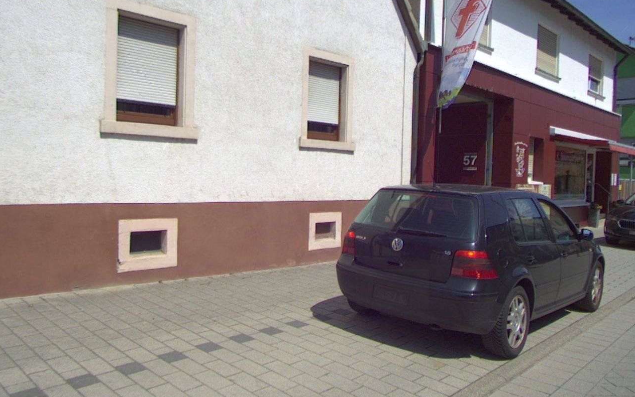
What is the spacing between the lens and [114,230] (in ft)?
18.8

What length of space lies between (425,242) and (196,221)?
338cm

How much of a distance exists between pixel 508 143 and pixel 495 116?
2.57ft

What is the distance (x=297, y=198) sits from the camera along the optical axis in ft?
25.6

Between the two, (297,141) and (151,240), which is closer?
(151,240)

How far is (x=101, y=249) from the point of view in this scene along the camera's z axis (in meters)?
5.64

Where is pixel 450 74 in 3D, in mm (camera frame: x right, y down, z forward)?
(2497, -2261, 9509)

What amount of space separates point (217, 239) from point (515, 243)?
3.91 meters

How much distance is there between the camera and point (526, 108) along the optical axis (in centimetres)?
1334

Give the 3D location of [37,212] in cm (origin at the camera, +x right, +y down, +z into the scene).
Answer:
(-302, 15, 513)

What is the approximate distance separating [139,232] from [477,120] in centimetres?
1019

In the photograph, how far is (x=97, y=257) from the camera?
5.63m

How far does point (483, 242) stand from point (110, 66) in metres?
4.44

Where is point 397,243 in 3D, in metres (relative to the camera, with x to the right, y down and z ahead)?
(0.71, 0.39, 4.49)

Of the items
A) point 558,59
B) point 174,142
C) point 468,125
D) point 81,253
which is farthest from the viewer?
point 558,59

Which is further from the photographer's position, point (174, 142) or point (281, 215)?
point (281, 215)

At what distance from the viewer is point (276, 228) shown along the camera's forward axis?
749 centimetres

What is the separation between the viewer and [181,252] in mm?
6393

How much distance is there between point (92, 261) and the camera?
5.57 m

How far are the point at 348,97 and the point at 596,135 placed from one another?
12.3 meters

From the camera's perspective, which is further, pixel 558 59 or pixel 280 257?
pixel 558 59

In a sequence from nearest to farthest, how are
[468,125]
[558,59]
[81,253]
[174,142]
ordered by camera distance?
1. [81,253]
2. [174,142]
3. [468,125]
4. [558,59]

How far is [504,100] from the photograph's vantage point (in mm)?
13575
